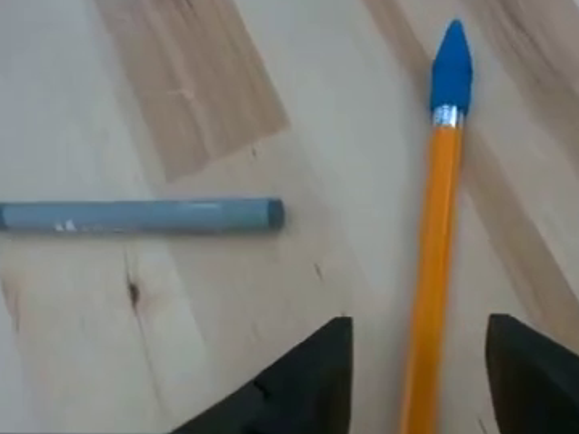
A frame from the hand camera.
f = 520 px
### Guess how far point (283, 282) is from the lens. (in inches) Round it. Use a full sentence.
In this image, the depth of point (283, 282) is roughly 5 in.

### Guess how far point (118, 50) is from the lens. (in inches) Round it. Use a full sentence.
In this image, the depth of point (118, 50) is roughly 7 in.

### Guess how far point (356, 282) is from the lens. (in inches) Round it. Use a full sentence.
In this image, the depth of point (356, 282) is roughly 5 in.

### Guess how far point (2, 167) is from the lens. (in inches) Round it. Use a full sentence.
In this image, the depth of point (2, 167) is roughly 7 in.

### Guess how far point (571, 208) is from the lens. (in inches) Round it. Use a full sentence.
In this image, the depth of point (571, 208) is roughly 5 in.

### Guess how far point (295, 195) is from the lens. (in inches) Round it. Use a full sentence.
In this image, the depth of point (295, 195) is roughly 6 in.

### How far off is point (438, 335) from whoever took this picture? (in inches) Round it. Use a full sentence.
The depth of point (438, 335) is 5 in.

